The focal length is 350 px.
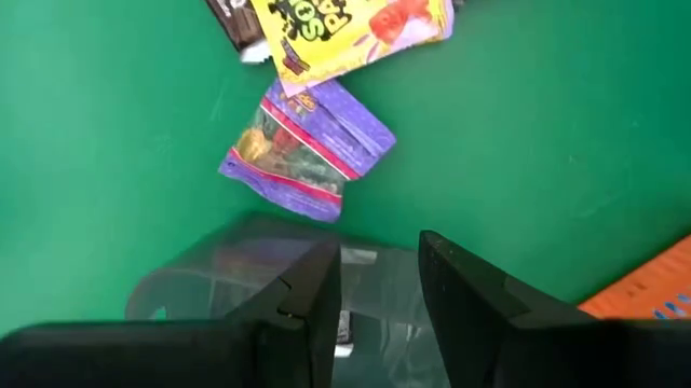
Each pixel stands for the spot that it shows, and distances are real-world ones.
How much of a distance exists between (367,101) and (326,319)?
5.56 inches

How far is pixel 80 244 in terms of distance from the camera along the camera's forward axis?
0.739ft

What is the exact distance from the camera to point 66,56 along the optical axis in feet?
0.624

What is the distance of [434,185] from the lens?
0.672 ft

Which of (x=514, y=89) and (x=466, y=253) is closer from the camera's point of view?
(x=466, y=253)

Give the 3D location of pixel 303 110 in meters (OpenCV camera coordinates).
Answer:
(-0.020, -0.042, 0.182)

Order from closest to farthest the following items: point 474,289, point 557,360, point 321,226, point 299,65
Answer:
1. point 557,360
2. point 474,289
3. point 299,65
4. point 321,226

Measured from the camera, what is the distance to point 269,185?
197 mm

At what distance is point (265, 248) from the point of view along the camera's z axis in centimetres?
16.8

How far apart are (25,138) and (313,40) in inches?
7.13

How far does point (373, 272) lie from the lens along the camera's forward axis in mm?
181

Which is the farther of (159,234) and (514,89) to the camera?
(159,234)

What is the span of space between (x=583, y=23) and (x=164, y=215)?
255 mm

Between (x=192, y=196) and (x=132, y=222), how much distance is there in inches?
1.76

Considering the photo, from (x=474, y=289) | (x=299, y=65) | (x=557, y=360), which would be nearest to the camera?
(x=557, y=360)

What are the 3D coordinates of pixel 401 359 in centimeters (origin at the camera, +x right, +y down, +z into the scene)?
(3.9, 11.4, 24.0)

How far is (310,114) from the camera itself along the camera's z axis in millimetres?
182

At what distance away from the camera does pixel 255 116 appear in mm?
190

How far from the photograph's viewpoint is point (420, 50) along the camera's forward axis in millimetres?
183

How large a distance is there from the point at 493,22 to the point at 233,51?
0.135m

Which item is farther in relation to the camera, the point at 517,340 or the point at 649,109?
the point at 649,109

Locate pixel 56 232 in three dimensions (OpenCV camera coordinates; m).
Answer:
(-0.183, 0.026, 0.223)

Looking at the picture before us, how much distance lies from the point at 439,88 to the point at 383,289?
10.8 cm
